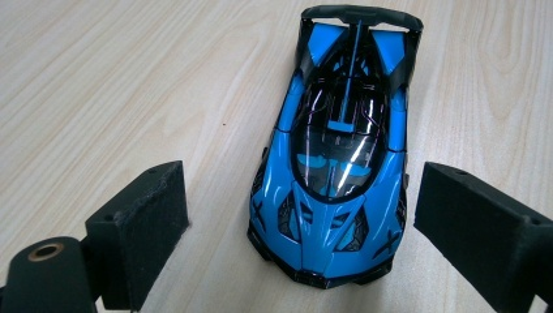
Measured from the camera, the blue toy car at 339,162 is 127 millimetres away.
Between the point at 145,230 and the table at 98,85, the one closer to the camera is the point at 145,230.
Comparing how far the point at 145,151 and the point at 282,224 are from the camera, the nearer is the point at 282,224.
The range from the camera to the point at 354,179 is 124 millimetres.
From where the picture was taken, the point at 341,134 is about 131 millimetres away.
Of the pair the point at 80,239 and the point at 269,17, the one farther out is the point at 269,17.
